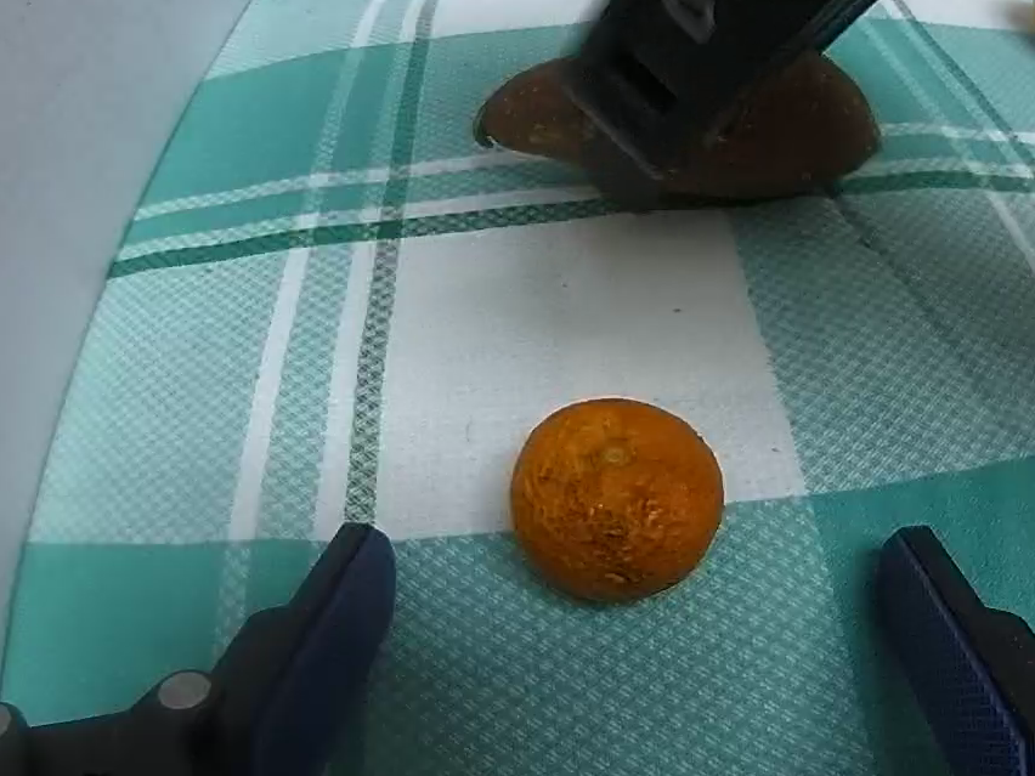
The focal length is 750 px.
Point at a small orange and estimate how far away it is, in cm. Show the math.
Location: (615, 490)
Opposite edges: (510, 499), (722, 499)
Span in pixels = 722 - 510 = 212 px
Physical span ~ 3.1 cm
Depth = focal length * physical span / span in pixels = 750 * 3.1 / 212 = 11.0 cm
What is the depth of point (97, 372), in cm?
14.3
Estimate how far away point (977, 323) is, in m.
0.149
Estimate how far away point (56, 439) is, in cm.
13.2
